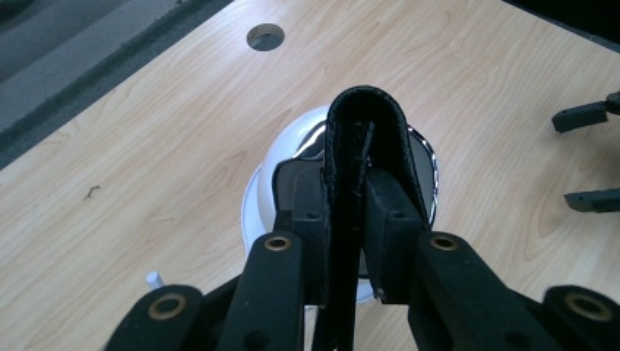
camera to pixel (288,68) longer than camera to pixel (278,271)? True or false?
True
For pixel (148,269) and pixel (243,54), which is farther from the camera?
pixel (243,54)
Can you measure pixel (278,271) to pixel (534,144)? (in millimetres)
364
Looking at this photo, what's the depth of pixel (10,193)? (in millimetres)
329
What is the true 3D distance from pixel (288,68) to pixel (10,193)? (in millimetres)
327
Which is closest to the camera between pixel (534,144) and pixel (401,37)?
pixel (534,144)
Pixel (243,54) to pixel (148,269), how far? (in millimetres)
268
